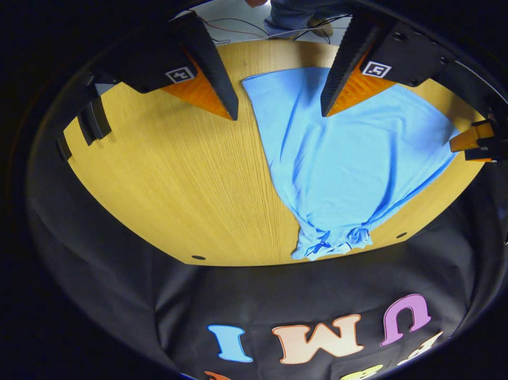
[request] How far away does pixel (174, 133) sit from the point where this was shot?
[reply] 0.180 m
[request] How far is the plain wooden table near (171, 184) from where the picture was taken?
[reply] 0.253 m
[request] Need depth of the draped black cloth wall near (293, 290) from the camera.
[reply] 0.565 m
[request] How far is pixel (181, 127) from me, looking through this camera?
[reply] 0.174 m
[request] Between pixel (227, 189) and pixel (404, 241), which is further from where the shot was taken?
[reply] pixel (404, 241)
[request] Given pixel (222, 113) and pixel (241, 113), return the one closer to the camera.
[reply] pixel (222, 113)
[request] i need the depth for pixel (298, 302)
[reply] 0.525 m
